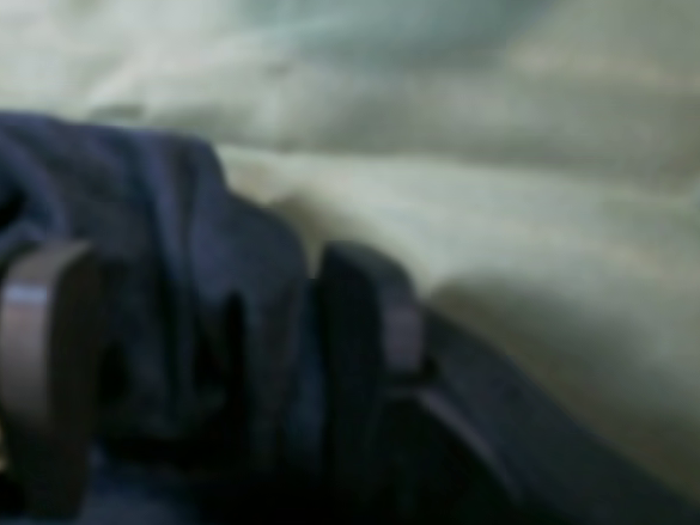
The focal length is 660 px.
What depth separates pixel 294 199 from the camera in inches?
6.23

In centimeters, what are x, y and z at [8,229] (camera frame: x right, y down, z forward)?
(-7.0, -0.7, 12.5)

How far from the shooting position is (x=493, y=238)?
15.8 centimetres

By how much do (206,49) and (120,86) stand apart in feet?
0.077

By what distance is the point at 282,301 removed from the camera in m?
0.120

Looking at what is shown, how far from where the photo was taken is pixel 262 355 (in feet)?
0.384

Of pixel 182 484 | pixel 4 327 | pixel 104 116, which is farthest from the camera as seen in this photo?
pixel 104 116

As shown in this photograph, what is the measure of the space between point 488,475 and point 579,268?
0.305 ft

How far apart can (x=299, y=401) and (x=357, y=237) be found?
50 mm

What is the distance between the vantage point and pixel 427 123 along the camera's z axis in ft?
0.545

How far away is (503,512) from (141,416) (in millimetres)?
69

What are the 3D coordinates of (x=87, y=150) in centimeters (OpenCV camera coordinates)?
(-5.2, -2.3, 12.6)

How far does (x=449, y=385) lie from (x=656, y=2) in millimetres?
133

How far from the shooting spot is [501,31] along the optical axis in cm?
17.3

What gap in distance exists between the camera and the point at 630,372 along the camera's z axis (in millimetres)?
153

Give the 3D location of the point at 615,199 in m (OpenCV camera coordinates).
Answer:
(0.057, -0.013, 0.165)

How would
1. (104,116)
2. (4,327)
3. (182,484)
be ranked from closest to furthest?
(4,327), (182,484), (104,116)

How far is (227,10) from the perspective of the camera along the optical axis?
0.170m

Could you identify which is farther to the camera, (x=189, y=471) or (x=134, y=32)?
(x=134, y=32)

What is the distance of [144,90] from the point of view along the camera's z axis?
162 millimetres

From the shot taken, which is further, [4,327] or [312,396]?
[312,396]

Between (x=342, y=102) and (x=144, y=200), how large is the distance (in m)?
0.061
